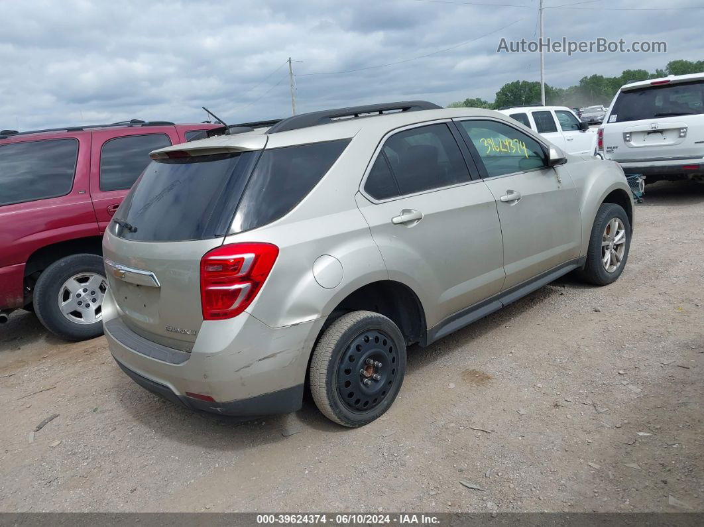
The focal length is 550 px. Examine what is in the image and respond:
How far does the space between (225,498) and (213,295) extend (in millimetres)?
1044

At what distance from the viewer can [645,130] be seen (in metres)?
8.47

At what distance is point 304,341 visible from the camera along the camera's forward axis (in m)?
2.88

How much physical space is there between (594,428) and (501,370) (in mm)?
846

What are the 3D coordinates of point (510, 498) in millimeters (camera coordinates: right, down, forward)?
(741, 1098, 2580)

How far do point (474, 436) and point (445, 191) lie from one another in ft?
5.06

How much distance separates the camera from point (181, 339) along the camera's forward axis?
291 centimetres

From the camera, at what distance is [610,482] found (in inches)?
103

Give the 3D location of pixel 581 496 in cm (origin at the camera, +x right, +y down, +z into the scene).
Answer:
(106, 107, 255)

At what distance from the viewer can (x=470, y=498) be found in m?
2.62

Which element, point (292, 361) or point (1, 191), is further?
point (1, 191)

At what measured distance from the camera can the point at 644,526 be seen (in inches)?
92.1

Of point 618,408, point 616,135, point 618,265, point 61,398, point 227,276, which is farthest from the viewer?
point 616,135

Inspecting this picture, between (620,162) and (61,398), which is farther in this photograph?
(620,162)

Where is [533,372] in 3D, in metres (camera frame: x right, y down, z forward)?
(1.23, 0.74, 3.73)

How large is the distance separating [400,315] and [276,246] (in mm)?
1146

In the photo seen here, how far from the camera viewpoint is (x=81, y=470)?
10.5 feet

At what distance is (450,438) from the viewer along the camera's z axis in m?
3.10

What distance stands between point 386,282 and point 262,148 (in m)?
1.05

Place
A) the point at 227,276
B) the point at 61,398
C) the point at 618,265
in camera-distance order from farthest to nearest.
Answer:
the point at 618,265 → the point at 61,398 → the point at 227,276

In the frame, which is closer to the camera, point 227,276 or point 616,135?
point 227,276

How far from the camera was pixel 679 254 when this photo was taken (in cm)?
596

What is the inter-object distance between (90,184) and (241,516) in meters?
3.79
